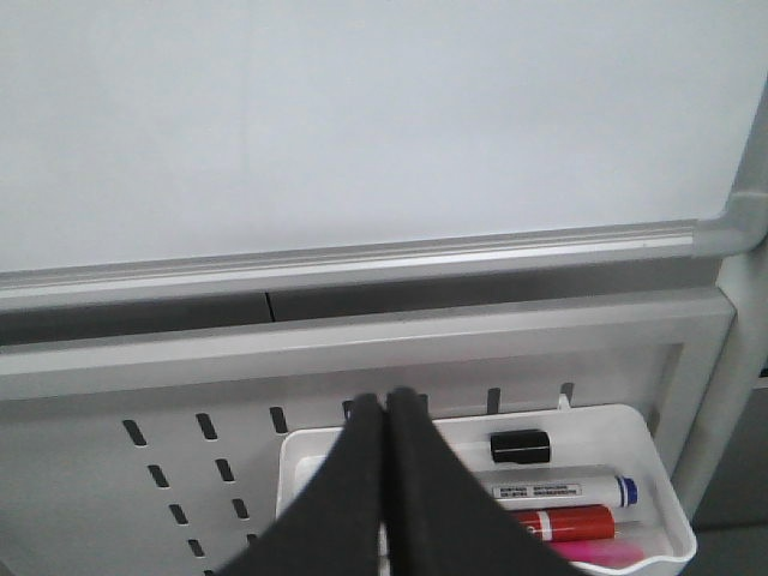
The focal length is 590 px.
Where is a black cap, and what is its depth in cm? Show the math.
Location: (521, 447)
Opposite edges: (490, 446), (549, 446)
Span in pixels = 549 - 490 = 59 px
Real span ~ 3.3 cm
Distance = focal length * real span / span in pixels = 590 * 3.3 / 59 = 33.0 cm
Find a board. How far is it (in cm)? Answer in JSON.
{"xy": [361, 121], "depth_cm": 24.6}
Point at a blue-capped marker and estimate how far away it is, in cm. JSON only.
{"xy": [564, 490], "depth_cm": 32.3}
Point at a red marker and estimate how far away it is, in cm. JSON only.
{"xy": [571, 525], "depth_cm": 31.3}
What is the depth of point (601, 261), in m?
0.278
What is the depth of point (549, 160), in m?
0.263
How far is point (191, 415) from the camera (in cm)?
34.6
